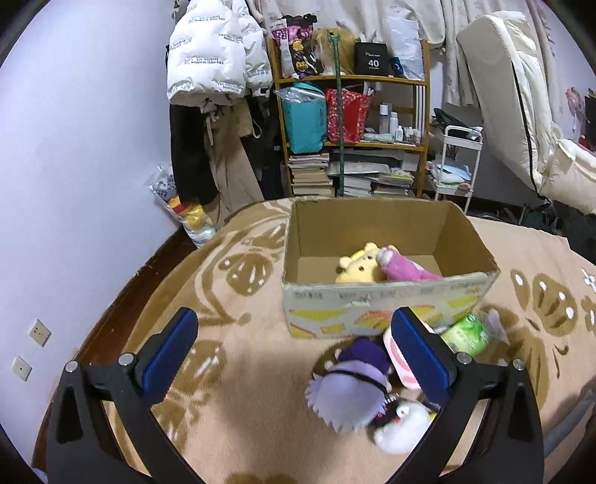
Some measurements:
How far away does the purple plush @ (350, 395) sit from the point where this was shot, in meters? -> 0.173 meters.
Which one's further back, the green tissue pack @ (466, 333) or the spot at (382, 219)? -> The spot at (382, 219).
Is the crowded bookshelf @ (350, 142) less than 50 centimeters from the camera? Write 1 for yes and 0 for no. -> 0
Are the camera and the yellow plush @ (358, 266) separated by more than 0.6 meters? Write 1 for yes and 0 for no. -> 0
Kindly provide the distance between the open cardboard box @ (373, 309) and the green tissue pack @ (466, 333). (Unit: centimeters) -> 13.9 centimeters.
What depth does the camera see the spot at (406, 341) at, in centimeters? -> 8.6 centimeters.
